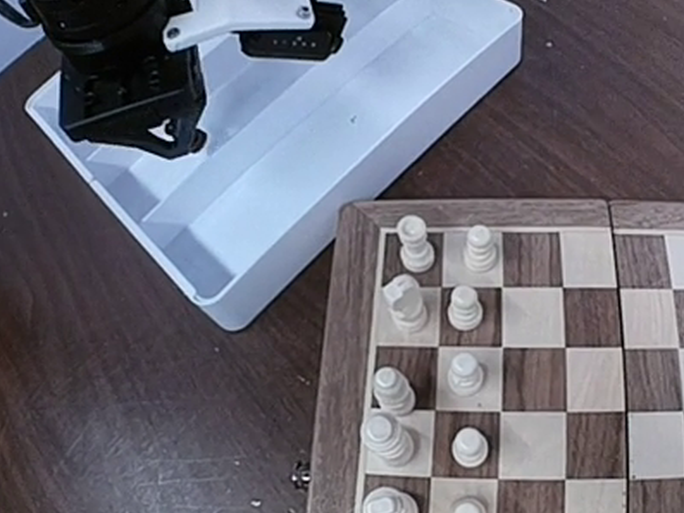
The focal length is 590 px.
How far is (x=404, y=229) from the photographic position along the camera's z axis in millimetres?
268

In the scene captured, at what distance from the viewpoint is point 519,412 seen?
24.6 centimetres

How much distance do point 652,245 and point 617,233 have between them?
1.9cm

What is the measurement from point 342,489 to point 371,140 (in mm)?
211

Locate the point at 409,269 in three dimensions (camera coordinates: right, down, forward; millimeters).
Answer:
(33, 6, 288)

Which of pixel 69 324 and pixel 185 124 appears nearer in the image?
pixel 185 124

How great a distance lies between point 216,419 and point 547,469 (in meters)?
0.172

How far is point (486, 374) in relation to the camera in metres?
0.257

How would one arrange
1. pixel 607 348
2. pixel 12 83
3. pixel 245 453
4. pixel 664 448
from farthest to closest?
pixel 12 83, pixel 245 453, pixel 607 348, pixel 664 448

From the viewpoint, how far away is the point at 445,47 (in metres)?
0.387

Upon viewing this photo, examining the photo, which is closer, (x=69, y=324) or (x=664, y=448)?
(x=664, y=448)

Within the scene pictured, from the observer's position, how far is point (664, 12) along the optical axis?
374 millimetres

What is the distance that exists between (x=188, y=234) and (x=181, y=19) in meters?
0.143

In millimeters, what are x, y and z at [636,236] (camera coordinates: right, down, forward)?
(149, -12, 271)

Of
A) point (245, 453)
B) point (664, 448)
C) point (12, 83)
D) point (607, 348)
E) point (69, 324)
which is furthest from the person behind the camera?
point (12, 83)

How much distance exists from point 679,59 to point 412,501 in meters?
0.342

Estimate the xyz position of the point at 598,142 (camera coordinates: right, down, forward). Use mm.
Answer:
(156, -72, 331)

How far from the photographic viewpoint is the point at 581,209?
0.934ft

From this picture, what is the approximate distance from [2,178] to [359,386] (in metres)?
0.364

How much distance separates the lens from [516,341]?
0.261m

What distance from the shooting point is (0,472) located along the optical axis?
12.30 inches

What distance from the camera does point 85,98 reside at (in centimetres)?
24.8

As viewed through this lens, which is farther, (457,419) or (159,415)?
(159,415)
